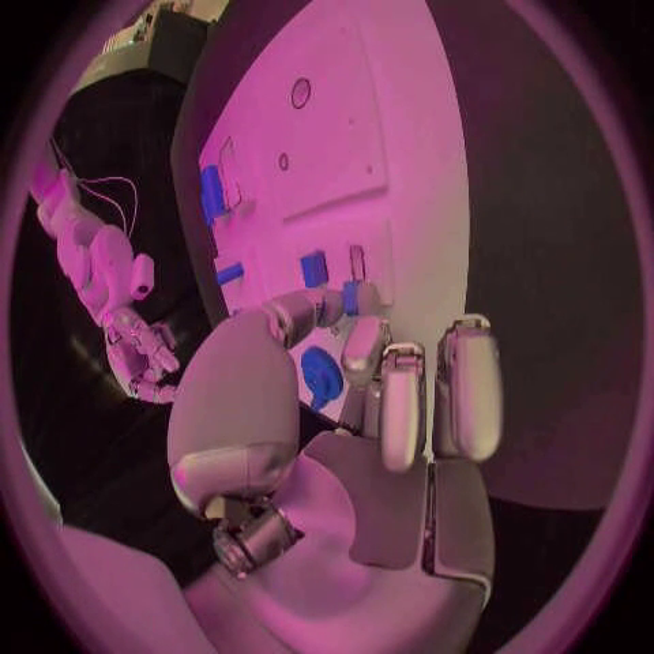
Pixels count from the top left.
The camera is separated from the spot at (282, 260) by 8 inches.
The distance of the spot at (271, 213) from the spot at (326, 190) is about 3 inches.
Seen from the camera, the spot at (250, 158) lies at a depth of 7 inches.
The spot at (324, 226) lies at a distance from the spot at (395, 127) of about 3 inches.
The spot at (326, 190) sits 5 inches from the camera.
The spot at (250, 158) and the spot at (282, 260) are 4 inches apart.
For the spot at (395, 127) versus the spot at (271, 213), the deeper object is the spot at (271, 213).
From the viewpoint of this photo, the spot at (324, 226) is 6 inches away.
